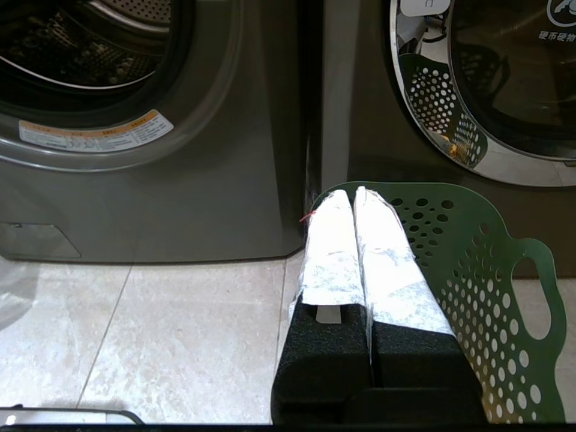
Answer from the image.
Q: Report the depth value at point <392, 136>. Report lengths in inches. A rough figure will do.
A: The camera is 21 in from point <392, 136>.
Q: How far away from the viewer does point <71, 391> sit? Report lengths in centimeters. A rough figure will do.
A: Close to 71 cm.
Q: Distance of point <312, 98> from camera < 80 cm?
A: Yes.
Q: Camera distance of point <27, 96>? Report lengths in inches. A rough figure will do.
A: 24 in, roughly.
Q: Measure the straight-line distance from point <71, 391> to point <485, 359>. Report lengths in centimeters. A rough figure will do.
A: It's about 69 cm.
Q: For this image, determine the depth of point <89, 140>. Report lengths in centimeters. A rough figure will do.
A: Depth: 63 cm.
